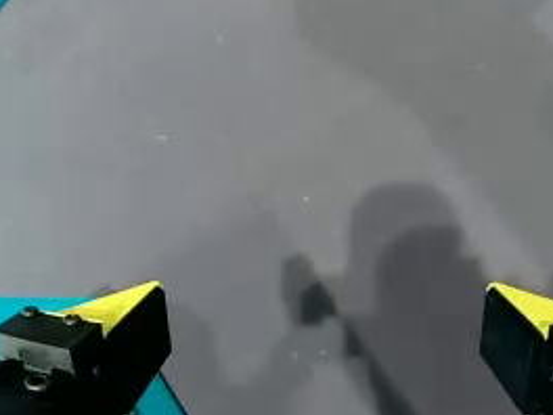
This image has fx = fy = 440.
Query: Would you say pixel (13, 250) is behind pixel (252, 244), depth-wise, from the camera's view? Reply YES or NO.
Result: YES.
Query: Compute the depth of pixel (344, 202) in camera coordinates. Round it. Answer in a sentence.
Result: It's roughly 29 centimetres from the lens.
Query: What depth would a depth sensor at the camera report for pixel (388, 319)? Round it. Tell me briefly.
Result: Approximately 28 centimetres.
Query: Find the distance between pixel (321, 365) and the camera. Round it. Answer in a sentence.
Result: Its depth is about 29 centimetres.
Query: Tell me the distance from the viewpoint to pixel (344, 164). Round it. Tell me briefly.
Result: Around 30 centimetres.
